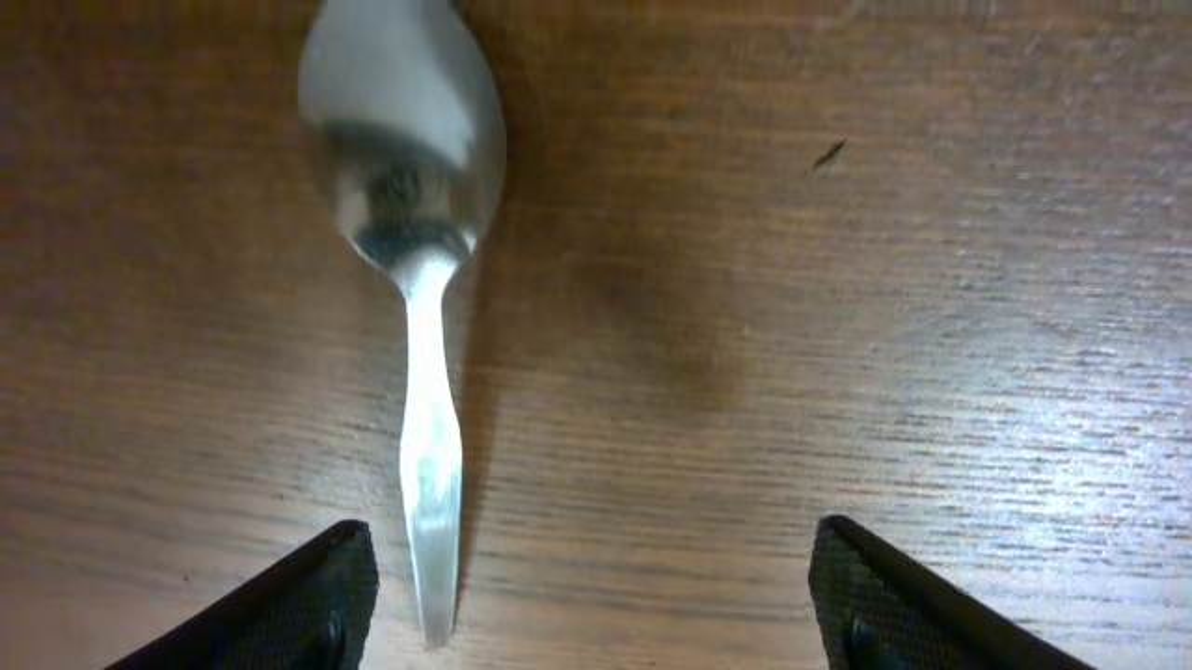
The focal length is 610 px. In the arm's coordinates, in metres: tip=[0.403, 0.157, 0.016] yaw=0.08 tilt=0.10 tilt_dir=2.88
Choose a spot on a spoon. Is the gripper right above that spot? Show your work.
Spoon: at (399, 103)
Spot straight below the gripper: (604, 457)
Offset right in the image ≈ -0.029 m
Offset up in the image ≈ 0.065 m
Image right, in the arm's axes = (cos(yaw), sin(yaw)) = (cos(0.08), sin(0.08)) = (0.997, 0.080)
Image up, in the arm's axes = (-sin(yaw), cos(yaw)) = (-0.080, 0.997)
Move = offset right × image right + offset up × image up = -0.029 × (0.997, 0.080) + 0.065 × (-0.080, 0.997) = (-0.034, 0.062) m
Goal = tip + move = (0.403, 0.157) + (-0.034, 0.062) = (0.369, 0.219) m
Length of the move = √((-0.034)² + 0.062²) = 0.071 m
Lined up (within 0.02 m)? 0.071 ≥ 0.02, so no
